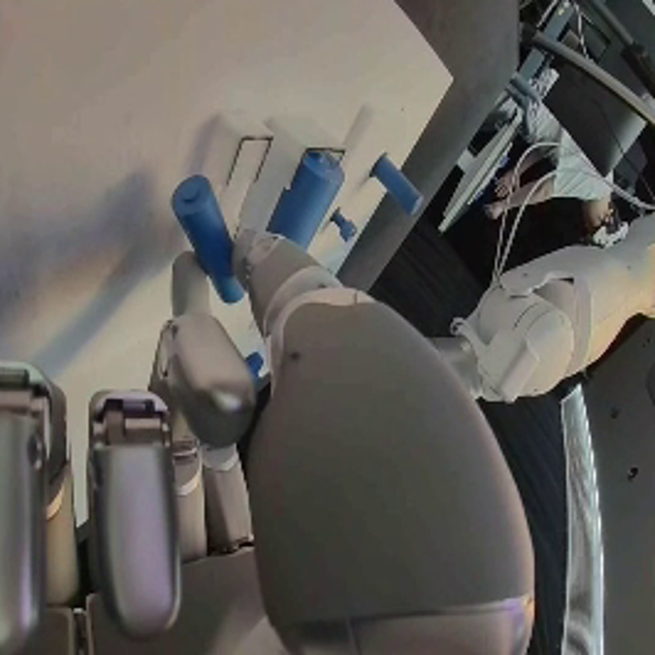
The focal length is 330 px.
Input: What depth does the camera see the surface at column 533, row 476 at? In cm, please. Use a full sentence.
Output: In this image, the depth of the surface at column 533, row 476 is roughly 178.2 cm.
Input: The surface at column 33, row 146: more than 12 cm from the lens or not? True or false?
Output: false
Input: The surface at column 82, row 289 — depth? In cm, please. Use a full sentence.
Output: The distance from the camera to the surface at column 82, row 289 is 10.1 cm.
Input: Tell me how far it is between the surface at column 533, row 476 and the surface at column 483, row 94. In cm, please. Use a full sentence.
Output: The distance separating the surface at column 533, row 476 and the surface at column 483, row 94 is roughly 194.3 cm.
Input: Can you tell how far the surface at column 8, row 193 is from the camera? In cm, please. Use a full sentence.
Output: The surface at column 8, row 193 appears at a camera distance of 5.7 cm.
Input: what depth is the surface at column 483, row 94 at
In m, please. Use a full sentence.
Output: The estimated depth of the surface at column 483, row 94 from the camera is 0.457 m.
